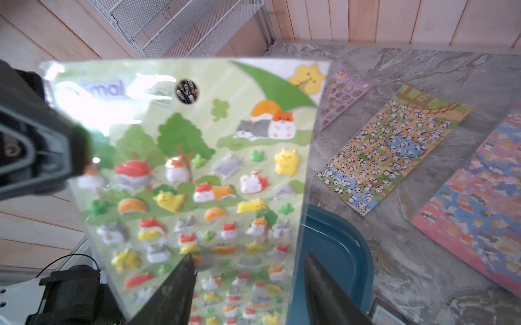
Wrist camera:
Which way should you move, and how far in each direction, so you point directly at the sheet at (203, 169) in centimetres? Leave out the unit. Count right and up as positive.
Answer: (-1.9, 5.3)
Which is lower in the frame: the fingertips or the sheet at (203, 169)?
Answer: the fingertips
